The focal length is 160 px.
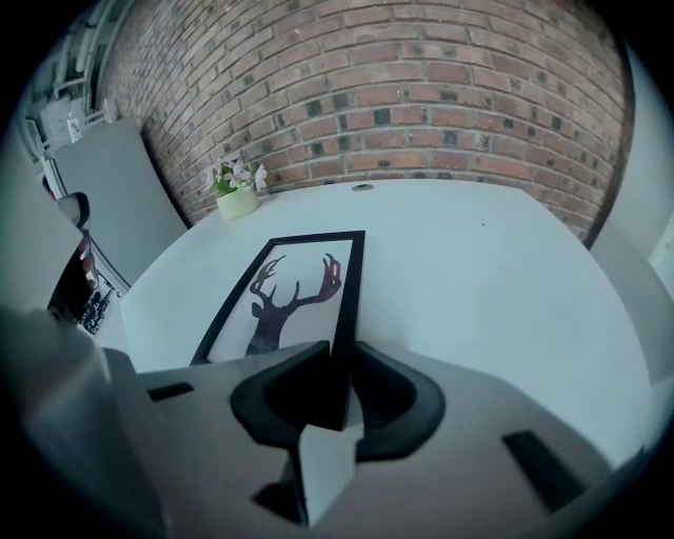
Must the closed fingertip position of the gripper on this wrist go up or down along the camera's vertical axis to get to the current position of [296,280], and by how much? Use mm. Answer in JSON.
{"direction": "up", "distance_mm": 37}

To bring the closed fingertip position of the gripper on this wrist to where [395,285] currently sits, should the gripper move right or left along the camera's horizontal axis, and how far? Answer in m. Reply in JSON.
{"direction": "right", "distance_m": 0.060}

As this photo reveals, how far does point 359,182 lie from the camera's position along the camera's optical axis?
42.6 centimetres

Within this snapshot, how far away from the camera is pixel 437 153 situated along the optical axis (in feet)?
1.09

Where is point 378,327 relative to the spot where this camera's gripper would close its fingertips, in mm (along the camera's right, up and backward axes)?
(37, 2, -17)

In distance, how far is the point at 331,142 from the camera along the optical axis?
0.39 meters

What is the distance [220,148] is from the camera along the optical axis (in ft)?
1.46

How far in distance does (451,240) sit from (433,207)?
10.0 cm

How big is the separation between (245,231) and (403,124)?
18.52 inches

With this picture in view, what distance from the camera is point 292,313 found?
0.470 feet

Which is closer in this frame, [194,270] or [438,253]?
[438,253]

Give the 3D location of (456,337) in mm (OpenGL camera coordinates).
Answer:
(90, -56, -103)

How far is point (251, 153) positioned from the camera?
44.9 cm

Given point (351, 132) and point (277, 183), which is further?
point (277, 183)

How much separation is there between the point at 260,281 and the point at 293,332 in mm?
78

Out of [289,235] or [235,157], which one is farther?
[235,157]

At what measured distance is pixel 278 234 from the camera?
27.6 cm

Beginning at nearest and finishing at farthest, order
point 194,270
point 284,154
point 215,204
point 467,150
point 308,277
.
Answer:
point 308,277
point 194,270
point 467,150
point 284,154
point 215,204

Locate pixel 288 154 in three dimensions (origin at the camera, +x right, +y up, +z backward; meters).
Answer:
(-0.172, 0.360, -0.435)

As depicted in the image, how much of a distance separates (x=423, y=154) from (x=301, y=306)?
1.557 feet

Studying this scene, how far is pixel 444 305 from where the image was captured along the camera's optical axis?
12.4 cm

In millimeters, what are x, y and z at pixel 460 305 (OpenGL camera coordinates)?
(106, -36, -120)

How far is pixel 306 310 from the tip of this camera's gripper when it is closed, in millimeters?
46

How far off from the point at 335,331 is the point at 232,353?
10.4 centimetres

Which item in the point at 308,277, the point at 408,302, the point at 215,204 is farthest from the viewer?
the point at 215,204

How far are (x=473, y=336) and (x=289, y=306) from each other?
16.4 centimetres

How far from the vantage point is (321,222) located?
27.5 centimetres
